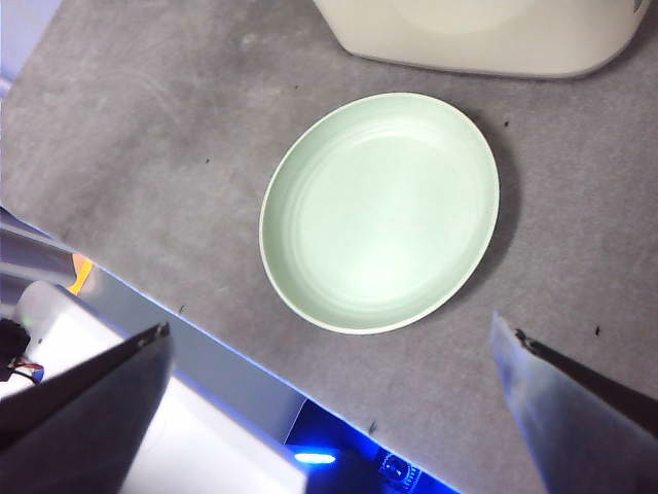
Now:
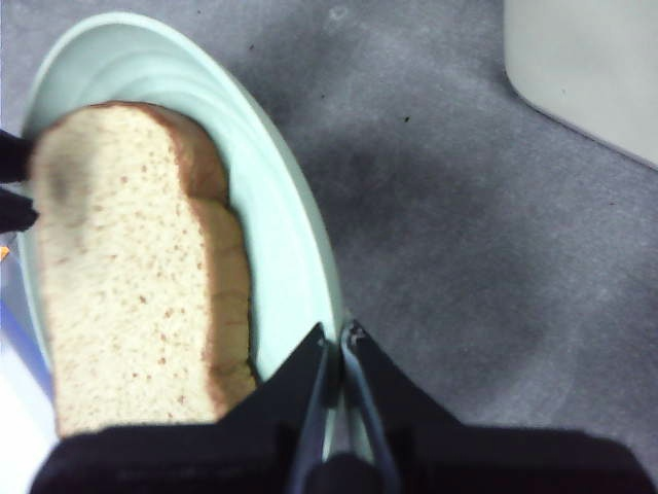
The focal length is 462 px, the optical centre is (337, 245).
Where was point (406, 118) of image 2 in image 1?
[296, 87]
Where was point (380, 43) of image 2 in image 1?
[275, 48]
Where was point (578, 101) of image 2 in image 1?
[372, 42]
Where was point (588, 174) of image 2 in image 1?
[396, 85]
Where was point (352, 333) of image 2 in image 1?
on the gripper
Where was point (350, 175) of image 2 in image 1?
[268, 129]
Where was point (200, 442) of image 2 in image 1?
on the gripper
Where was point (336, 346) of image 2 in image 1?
on the gripper
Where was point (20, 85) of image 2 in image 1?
[55, 143]
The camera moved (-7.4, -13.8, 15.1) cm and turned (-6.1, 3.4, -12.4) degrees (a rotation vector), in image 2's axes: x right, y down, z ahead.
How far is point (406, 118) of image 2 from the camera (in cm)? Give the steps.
In image 1: (296, 87)
Lens distortion: small
Corrected for the turn = (296, 87) rotated by (6.1, -3.4, 12.4) degrees = (308, 21)
Disparity in x = 308 - 406 = -98 px
Pixels from centre = 308 - 337 = -29 px
Depth = (focal length * move right - pixels from centre * move ahead) / disparity = (462 * (-7.4) - (-29) * 15.1) / (-98) = (-3418.8 - (-437.9)) / (-98) = -2980.9 / (-98) = 30.4 cm
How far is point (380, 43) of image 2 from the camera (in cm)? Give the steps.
In image 1: (275, 48)
Lens distortion: small
Corrected for the turn = (275, 48) rotated by (6.1, -3.4, 12.4) degrees = (295, -27)
Disparity in x = 295 - 380 = -85 px
Pixels from centre = 295 - 337 = -42 px
Depth = (focal length * move right - pixels from centre * move ahead) / disparity = (462 * (-7.4) - (-42) * 15.1) / (-85) = (-3418.8 - (-634.2)) / (-85) = -2784.6 / (-85) = 32.8 cm
